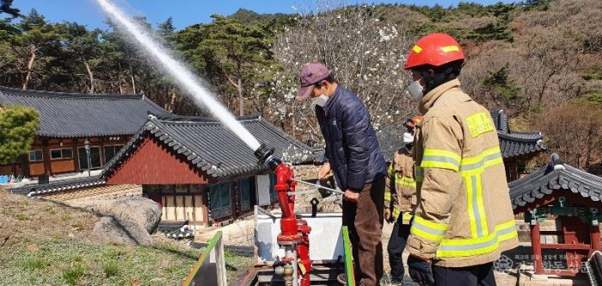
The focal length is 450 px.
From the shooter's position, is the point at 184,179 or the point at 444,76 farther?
the point at 184,179

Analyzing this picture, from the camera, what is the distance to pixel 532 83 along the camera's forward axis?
37062 millimetres

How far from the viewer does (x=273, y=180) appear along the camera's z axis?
2188 cm

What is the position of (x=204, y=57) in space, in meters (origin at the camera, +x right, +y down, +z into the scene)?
(-7.40, -6.55, 34.69)

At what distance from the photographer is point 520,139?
18453 mm

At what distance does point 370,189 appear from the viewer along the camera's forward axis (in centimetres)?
420

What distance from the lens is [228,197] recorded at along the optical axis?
737 inches

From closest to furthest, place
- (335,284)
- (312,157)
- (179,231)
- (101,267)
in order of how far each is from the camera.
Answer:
(335,284), (101,267), (179,231), (312,157)

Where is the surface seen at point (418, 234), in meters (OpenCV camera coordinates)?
(0.66, 0.51, 2.53)

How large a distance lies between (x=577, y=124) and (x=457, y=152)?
2751 centimetres

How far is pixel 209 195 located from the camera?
17578 mm

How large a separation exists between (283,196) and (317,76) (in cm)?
112

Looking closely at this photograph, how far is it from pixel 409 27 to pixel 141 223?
3731cm

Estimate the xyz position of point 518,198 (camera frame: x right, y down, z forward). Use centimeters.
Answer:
(400, 102, 835)

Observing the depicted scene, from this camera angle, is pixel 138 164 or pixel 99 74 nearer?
pixel 138 164

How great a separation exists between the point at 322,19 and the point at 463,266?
57.7ft

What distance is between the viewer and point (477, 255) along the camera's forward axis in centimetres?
269

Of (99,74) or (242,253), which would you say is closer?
(242,253)

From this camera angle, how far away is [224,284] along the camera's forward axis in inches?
161

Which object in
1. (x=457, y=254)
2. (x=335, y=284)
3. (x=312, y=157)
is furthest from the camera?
(x=312, y=157)

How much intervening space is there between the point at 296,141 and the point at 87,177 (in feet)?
38.5

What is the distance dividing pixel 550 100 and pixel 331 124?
121 ft

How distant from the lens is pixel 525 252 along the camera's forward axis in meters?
10.1
